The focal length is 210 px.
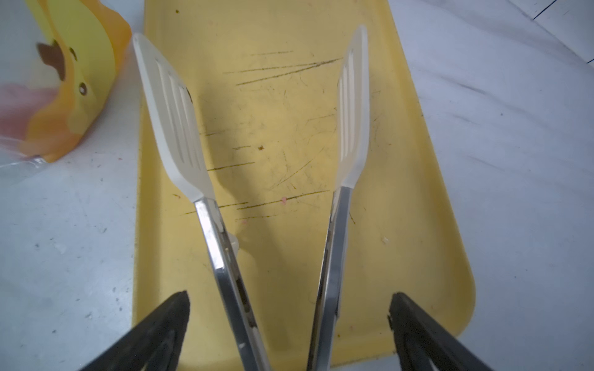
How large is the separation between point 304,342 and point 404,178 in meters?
0.136

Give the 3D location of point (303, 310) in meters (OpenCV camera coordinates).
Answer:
(0.011, 0.078, 0.140)

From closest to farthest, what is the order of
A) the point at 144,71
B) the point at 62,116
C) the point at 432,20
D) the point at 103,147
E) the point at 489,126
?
the point at 144,71 < the point at 62,116 < the point at 103,147 < the point at 489,126 < the point at 432,20

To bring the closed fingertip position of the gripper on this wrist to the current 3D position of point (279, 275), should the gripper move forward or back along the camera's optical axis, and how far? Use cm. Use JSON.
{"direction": "forward", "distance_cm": 4.9}

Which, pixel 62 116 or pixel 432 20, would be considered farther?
pixel 432 20

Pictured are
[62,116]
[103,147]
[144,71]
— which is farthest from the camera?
[103,147]

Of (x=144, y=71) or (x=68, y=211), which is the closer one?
(x=144, y=71)

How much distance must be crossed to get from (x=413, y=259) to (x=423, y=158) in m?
0.077

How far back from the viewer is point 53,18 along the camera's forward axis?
4.71 inches

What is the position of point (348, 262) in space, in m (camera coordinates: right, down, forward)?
(0.044, 0.052, 0.150)

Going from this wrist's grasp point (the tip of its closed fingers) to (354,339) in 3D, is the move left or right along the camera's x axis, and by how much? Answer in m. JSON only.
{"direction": "right", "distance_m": 0.044}

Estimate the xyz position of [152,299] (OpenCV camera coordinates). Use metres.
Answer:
(-0.087, 0.068, 0.133)

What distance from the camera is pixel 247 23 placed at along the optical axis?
0.627 ft

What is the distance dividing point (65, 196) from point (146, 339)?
143mm

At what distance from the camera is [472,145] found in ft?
0.607

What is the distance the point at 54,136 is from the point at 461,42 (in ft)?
1.169

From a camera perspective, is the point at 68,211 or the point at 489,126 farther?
the point at 489,126

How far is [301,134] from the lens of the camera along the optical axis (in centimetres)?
17.0

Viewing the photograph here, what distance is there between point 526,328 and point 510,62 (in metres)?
0.230

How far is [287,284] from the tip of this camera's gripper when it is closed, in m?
0.050

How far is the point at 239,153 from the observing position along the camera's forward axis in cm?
16.2

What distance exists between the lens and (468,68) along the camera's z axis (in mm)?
206

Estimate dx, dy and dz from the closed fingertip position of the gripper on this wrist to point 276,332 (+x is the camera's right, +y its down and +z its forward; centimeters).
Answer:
(-0.8, 3.9, 4.1)

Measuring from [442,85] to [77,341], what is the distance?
0.337m

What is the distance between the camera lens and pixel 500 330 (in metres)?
0.149

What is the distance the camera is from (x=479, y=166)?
180mm

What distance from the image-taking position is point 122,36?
6.66 inches
